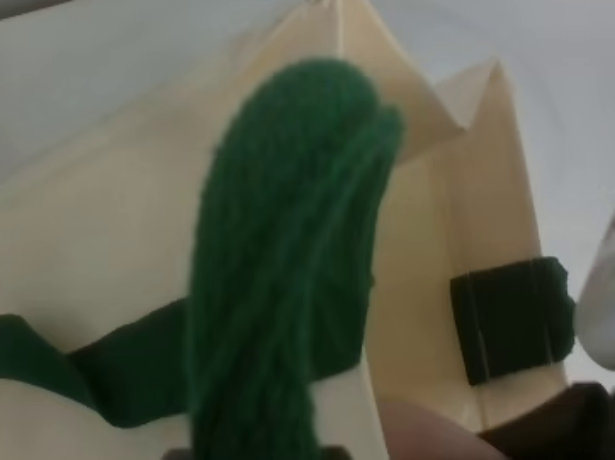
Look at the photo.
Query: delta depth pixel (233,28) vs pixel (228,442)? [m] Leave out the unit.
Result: 0.41
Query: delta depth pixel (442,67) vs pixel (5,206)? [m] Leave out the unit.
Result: 0.07
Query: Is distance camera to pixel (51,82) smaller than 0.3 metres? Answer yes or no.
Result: No
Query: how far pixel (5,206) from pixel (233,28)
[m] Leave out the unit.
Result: 0.15
